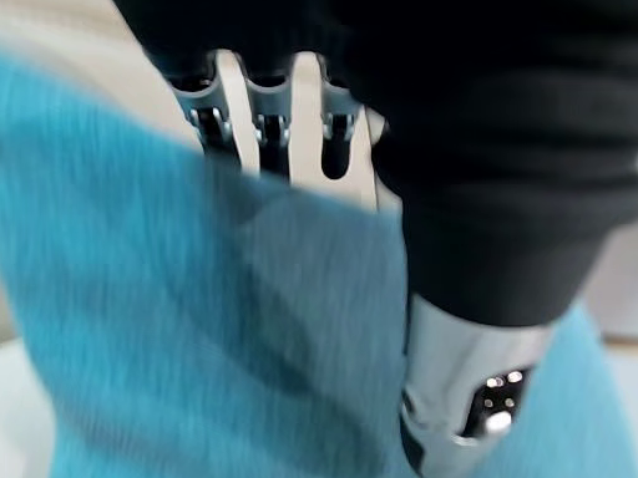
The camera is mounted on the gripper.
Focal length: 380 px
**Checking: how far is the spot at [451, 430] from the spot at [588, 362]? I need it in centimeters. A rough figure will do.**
11 cm

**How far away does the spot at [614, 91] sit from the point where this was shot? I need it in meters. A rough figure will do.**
0.05 m

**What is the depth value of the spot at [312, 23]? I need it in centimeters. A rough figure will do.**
7 cm

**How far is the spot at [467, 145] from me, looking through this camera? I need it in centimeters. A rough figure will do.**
6 cm

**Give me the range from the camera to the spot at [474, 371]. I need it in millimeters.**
74 mm

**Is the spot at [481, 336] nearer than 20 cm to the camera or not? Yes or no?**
yes

